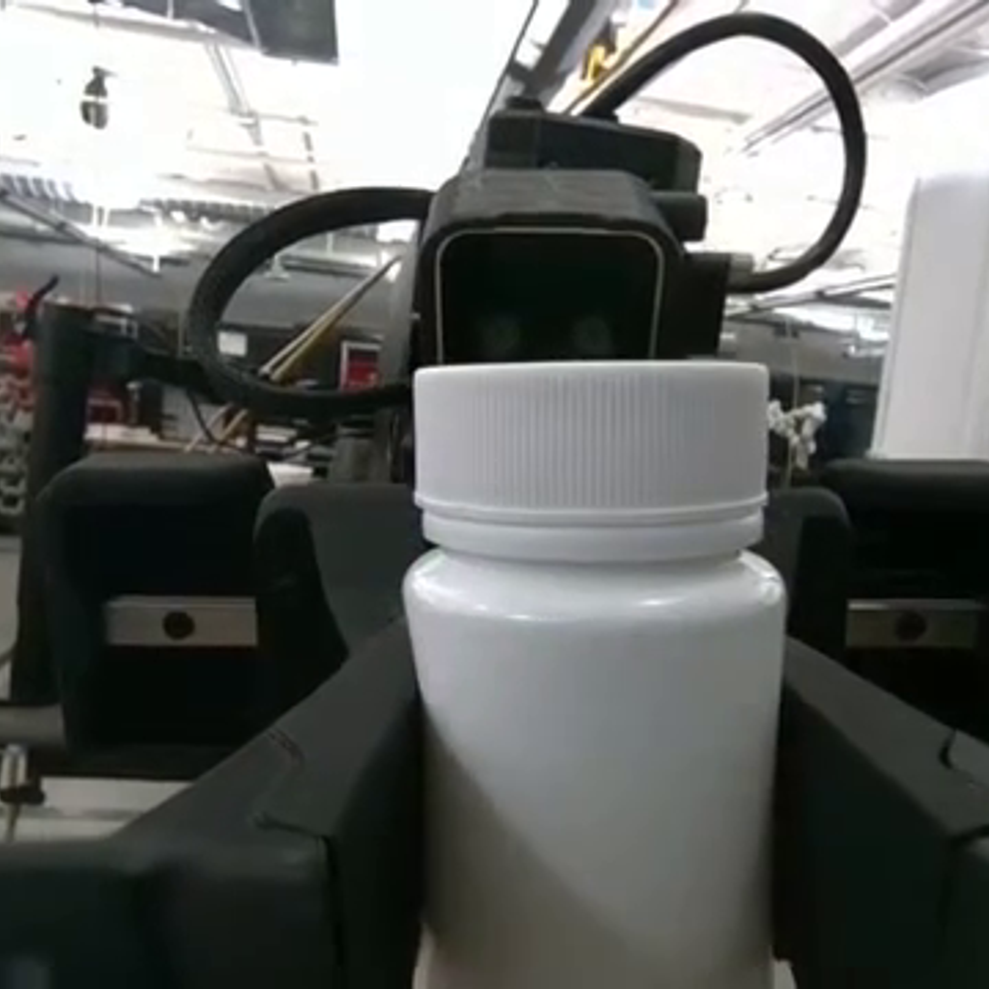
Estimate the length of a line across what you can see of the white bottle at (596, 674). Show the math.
Actual span ≈ 3.5 cm
Opposite edges: (418, 674), (781, 674)
Apparent span = 781 - 418 = 363 px
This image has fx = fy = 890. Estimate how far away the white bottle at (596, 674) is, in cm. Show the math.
Distance = focal length · actual span / apparent span = 890 · 3.5 / 363 = 8.6 cm
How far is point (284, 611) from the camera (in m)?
0.153
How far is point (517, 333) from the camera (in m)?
0.177
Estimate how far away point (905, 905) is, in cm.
6.7
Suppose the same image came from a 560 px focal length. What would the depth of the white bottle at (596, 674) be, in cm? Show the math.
Distance = focal length · actual span / apparent span = 560 · 3.5 / 363 = 5.4 cm
